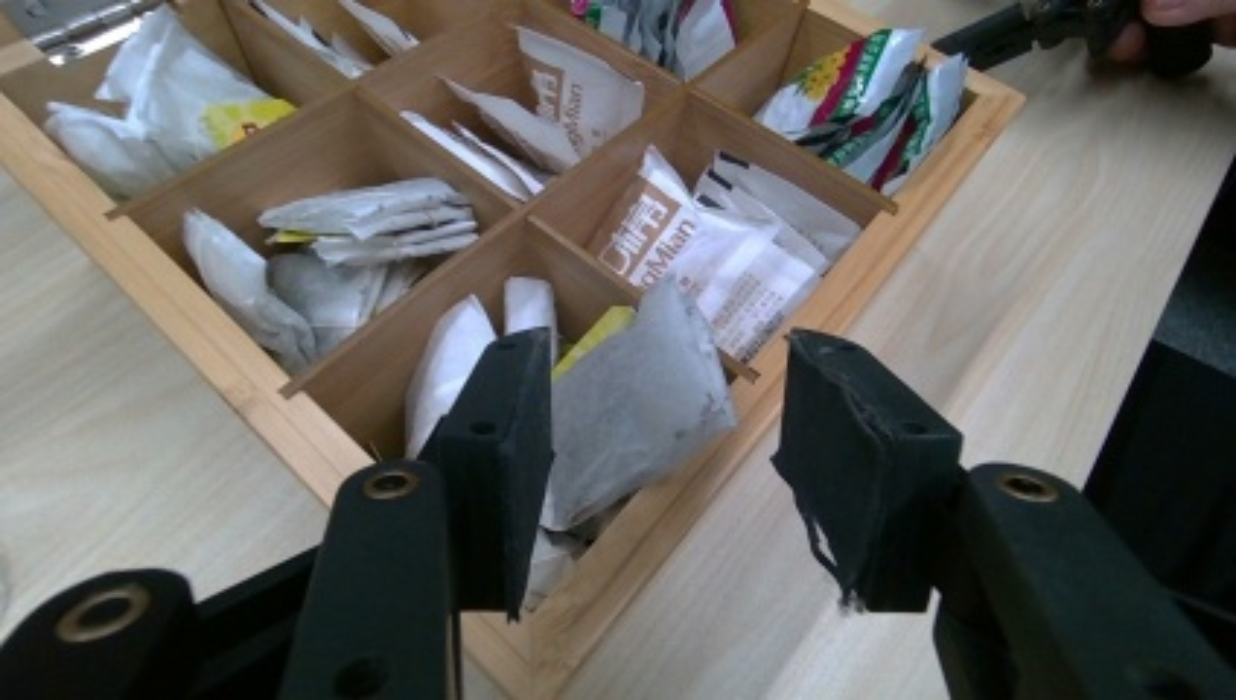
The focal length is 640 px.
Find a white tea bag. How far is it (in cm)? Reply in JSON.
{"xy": [462, 339], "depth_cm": 15.1}
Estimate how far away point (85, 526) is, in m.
0.18
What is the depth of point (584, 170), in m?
0.17
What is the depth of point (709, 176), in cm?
19.9
